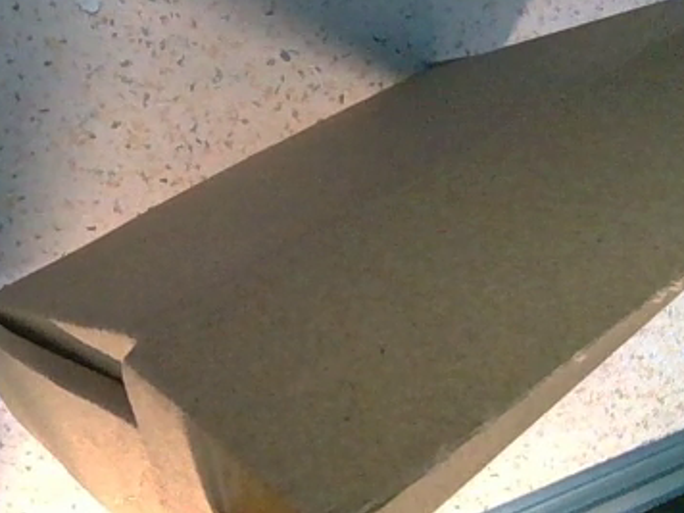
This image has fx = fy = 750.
Give the depth of the plain brown cardboard box at pixel x=464, y=271 relative to the camera. Measure in cm. 11.1
Quick one: depth of the surface at x=54, y=321 (cm)? 13.6
Estimate the real-world distance between the plain brown cardboard box at pixel x=464, y=271 and the surface at x=535, y=304. Measure in cm. 1.1
Is the gap between the camera and the surface at x=446, y=12 smaller than 38 centimeters? (yes/no) yes
How much extra distance from the camera does the surface at x=339, y=75 have compared with the surface at x=200, y=377 (cm)? 19.3
What's the distance to the surface at x=535, y=304 from the camera position (cm)? 10.6
Depth to the surface at x=352, y=219, please. Measure in cm. 12.2
